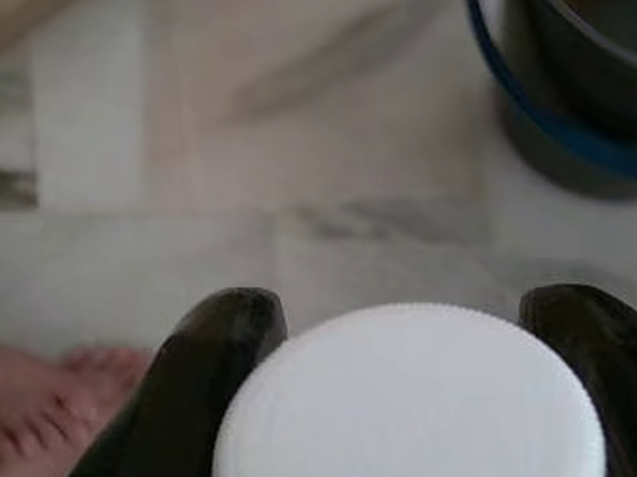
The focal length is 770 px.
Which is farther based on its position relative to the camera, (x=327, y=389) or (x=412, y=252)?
(x=412, y=252)

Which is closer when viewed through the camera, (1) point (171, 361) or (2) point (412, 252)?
(1) point (171, 361)

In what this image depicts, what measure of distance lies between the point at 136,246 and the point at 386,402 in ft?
2.211

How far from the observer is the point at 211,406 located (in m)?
0.067

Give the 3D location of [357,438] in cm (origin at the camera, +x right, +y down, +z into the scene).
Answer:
(0.3, 1.6, 6.1)

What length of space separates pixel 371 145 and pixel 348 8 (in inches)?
6.31

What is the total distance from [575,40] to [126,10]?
528 mm

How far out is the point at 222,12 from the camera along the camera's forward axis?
0.793m

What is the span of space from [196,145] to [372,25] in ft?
0.718

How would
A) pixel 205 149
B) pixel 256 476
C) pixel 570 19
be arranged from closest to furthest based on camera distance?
pixel 256 476 < pixel 570 19 < pixel 205 149

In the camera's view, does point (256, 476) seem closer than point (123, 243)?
Yes

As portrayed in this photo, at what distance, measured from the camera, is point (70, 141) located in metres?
0.756

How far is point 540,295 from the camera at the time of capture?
0.090m

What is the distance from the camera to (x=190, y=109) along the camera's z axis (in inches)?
29.79

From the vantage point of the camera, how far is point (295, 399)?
64 millimetres

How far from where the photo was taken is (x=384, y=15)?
30.73 inches

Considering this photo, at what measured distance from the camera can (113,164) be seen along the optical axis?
743 mm

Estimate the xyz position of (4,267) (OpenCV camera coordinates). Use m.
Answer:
(-0.300, 0.028, 0.734)

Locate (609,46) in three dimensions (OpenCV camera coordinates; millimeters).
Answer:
(153, -102, 395)

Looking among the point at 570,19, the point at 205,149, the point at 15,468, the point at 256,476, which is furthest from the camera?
the point at 205,149

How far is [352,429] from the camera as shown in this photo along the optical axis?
0.202 ft

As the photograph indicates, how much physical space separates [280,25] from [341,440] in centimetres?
76.3

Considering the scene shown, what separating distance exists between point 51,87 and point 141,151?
0.402ft
